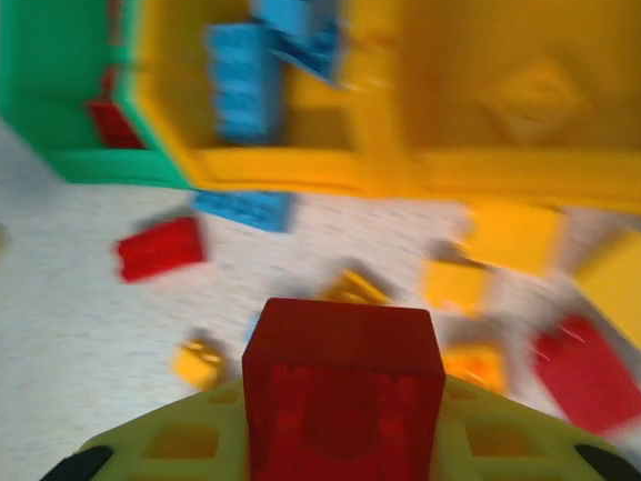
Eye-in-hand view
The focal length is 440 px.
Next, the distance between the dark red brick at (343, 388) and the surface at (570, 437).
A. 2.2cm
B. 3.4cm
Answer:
B
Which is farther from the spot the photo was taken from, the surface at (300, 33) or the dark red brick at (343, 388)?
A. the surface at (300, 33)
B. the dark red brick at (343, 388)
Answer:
A
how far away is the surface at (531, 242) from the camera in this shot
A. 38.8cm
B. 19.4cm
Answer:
B
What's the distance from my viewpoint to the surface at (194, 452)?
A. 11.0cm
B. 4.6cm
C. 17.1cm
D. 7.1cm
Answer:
D
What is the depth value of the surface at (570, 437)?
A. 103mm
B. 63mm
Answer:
B
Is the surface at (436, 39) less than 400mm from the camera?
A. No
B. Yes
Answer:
B
